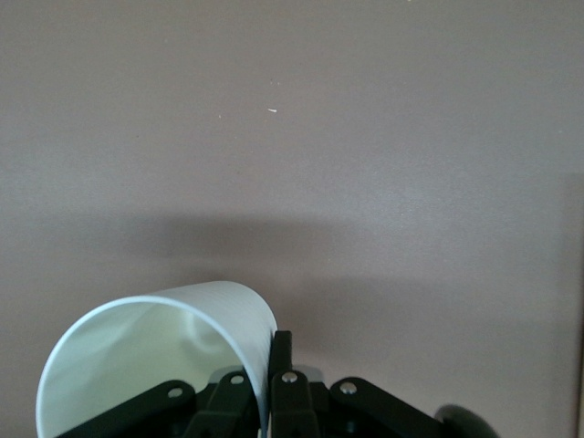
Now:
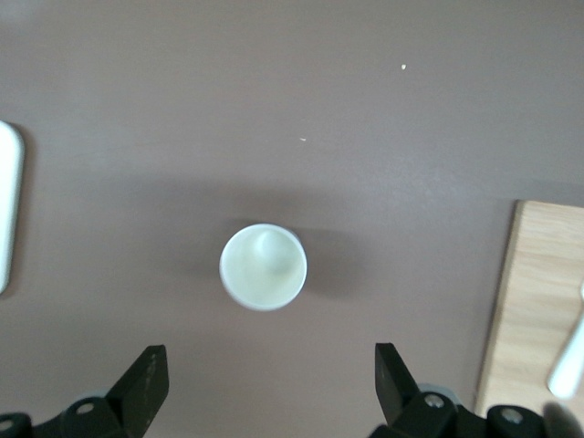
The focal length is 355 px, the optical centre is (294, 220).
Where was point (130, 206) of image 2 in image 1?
[21, 227]
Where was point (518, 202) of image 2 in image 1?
out of view
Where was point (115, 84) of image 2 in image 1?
out of view
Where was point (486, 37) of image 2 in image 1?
out of view
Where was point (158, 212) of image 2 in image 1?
[63, 232]
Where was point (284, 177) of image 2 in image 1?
[246, 167]
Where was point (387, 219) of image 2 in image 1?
[404, 217]
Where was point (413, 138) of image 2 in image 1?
[431, 95]
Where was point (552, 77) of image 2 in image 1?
out of view
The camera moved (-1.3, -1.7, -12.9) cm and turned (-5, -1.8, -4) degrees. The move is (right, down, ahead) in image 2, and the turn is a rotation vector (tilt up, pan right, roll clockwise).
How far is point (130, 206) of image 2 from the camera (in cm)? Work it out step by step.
In image 1: (21, 227)
Lens distortion: small
Without the rotation = (21, 227) rotated by (5, 1.8, 4) degrees = (38, 178)
Parallax in x = 38 - 130 = -92 px
Pixels from centre = 38 - 294 = -256 px
Depth = (focal length · move right - pixels from centre · move ahead) / parallax = (355 · (-1.3) - (-256) · (-12.9)) / (-92) = (-461.5 - 3302.4) / (-92) = -3763.9 / (-92) = 40.9 cm
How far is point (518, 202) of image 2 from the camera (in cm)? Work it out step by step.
In image 1: out of view, so can't triangulate
Estimated depth ≈ 35.6 cm
